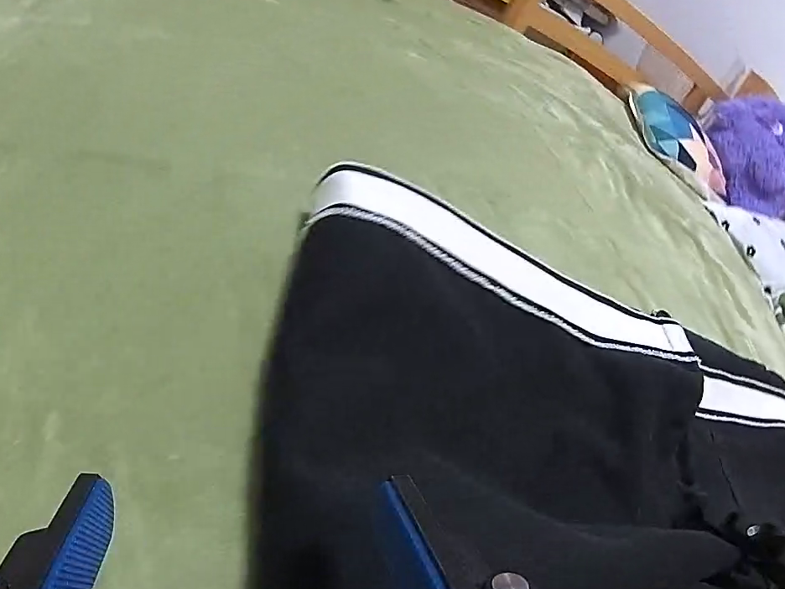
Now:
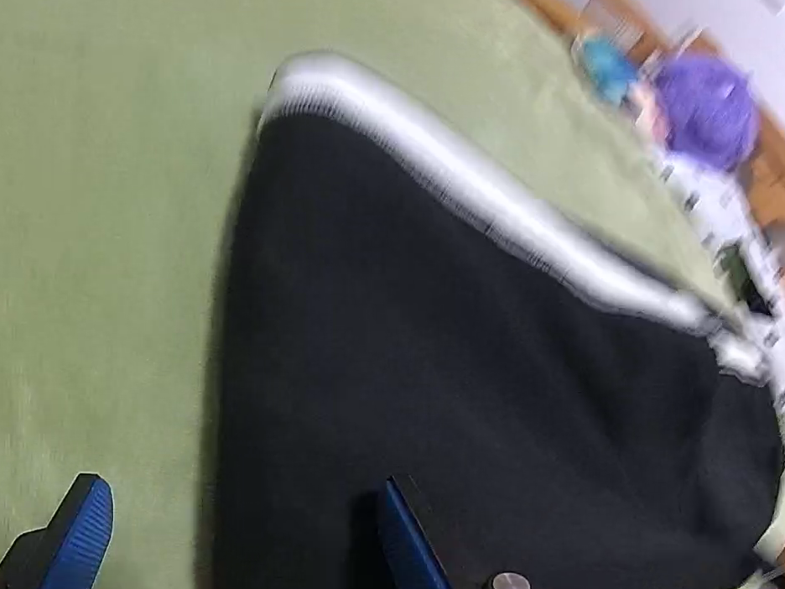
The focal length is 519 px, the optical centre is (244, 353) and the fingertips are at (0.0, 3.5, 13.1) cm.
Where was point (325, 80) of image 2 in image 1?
[360, 187]
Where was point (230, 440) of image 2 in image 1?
[269, 494]
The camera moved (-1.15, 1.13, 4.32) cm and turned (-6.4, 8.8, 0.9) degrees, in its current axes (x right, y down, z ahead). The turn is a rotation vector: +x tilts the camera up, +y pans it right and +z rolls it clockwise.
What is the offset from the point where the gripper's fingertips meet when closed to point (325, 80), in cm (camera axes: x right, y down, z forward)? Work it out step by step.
Same point in image 1: (360, 187)
Lens distortion: too large to triangulate
Depth by eye ≈ 22.2 cm
Right of the camera ≈ 3.9 cm
Down from the camera ≈ -13.1 cm
Offset = (right, down, depth) - fingertips = (3.9, -13.1, 22.2) - (0.0, 3.5, 13.1) = (3.9, -16.6, 9.1) cm
Would the fingertips close on that exact spot? no
